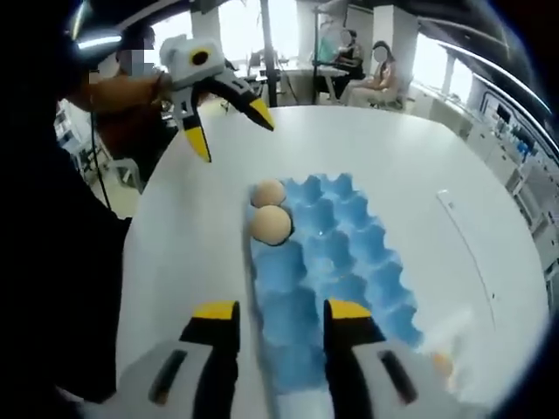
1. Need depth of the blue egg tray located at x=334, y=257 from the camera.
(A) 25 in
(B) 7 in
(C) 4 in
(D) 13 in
B
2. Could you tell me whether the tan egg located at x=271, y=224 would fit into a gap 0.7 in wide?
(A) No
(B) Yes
A
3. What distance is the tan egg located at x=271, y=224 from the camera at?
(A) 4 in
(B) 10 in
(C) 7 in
C
